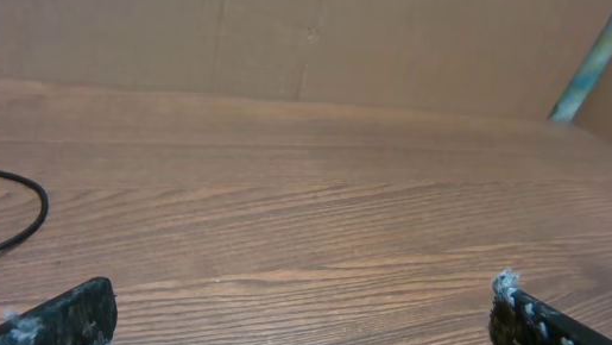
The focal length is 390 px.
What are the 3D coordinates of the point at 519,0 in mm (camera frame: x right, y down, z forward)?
(399, -320, 705)

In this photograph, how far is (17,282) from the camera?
0.870 feet

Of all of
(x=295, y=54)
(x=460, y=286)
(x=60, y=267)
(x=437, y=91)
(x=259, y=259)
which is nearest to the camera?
(x=60, y=267)

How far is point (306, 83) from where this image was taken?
2.125 feet

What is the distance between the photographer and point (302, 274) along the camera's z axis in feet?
1.088

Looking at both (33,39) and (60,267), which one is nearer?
(60,267)

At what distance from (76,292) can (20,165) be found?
360 mm

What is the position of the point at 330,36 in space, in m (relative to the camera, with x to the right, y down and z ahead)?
(0.040, -0.219, 0.616)

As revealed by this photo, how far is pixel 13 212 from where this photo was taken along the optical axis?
317 millimetres

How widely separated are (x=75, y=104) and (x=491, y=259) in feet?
1.722

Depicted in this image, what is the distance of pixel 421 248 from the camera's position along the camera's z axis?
39.9cm

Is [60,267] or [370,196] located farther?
[370,196]

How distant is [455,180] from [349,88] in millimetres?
250

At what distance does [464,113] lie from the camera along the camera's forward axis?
2.677 ft

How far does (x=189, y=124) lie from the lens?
507 millimetres

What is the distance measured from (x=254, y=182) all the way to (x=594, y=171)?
2.125 feet

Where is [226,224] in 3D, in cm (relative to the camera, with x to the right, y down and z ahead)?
(-7.4, 4.8, 36.2)

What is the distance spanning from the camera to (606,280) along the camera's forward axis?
0.425m

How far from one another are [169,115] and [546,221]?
20.39 inches

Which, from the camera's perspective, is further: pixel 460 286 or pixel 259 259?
pixel 460 286

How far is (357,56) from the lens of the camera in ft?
2.142

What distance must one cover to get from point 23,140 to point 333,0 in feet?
1.469

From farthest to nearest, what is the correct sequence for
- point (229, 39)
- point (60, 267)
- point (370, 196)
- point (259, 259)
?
1. point (229, 39)
2. point (370, 196)
3. point (259, 259)
4. point (60, 267)
